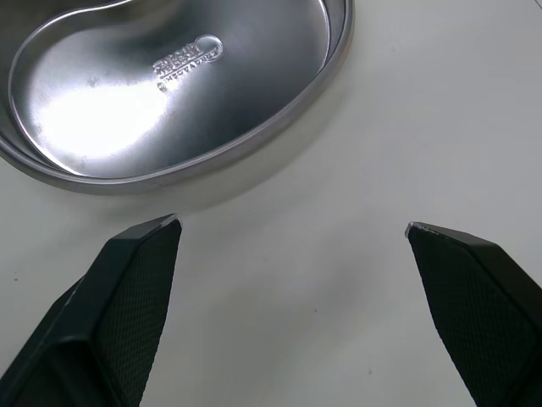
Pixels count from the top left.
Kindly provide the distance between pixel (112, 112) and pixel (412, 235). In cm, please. 14 cm
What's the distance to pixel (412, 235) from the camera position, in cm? 10 cm
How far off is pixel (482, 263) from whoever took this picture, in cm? 7 cm
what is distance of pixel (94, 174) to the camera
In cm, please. 14 cm
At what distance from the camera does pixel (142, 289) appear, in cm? 7 cm
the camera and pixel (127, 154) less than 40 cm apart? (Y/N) Y
